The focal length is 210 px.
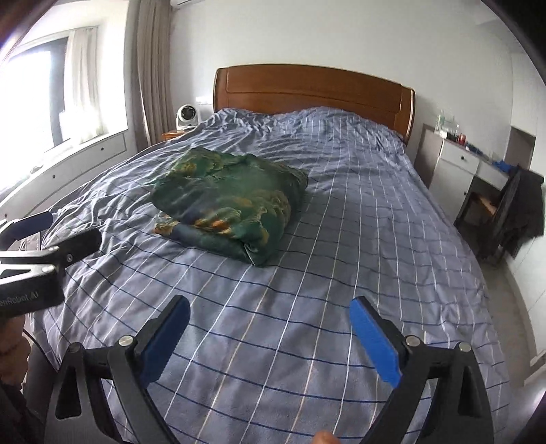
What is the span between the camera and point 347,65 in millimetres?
1338

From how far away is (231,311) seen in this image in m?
0.285

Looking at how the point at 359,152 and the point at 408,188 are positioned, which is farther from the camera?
the point at 359,152

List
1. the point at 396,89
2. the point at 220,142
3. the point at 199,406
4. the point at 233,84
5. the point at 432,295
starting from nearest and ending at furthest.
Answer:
1. the point at 199,406
2. the point at 432,295
3. the point at 220,142
4. the point at 396,89
5. the point at 233,84

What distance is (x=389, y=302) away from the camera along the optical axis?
0.286 metres

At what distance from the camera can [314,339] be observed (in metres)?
0.253

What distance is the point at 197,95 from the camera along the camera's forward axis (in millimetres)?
1952

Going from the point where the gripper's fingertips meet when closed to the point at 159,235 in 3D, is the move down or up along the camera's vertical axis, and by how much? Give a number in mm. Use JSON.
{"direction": "up", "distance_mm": 37}

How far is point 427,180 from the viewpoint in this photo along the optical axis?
4.402 ft

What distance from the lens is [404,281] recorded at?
0.317 m

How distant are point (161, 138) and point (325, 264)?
2.435 metres

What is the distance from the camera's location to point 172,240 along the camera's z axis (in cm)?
38.8

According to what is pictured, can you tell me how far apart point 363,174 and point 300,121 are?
0.912 meters

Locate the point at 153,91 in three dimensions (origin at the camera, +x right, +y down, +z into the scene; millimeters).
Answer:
(-1275, -1583, 1637)

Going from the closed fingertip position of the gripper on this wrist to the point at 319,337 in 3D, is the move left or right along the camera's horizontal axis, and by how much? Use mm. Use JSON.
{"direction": "right", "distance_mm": 66}

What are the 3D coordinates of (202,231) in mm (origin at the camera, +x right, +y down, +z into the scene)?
(-121, -8, 372)

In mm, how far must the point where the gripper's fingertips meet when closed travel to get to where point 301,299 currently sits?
186

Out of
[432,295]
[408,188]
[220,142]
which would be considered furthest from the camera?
[220,142]

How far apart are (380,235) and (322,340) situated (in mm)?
280

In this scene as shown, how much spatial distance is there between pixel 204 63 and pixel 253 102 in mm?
900

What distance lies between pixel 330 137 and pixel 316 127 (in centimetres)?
14.8

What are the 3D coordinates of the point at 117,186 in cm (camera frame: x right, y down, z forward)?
(-53.4, -17.3, 58.7)

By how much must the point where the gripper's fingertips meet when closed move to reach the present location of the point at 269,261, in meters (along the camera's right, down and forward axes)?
(-0.002, 0.006, 0.226)

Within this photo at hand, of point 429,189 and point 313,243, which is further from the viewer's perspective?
point 429,189

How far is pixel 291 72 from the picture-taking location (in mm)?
1466

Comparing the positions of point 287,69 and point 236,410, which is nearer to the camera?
point 236,410

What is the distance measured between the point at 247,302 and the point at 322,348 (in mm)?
125
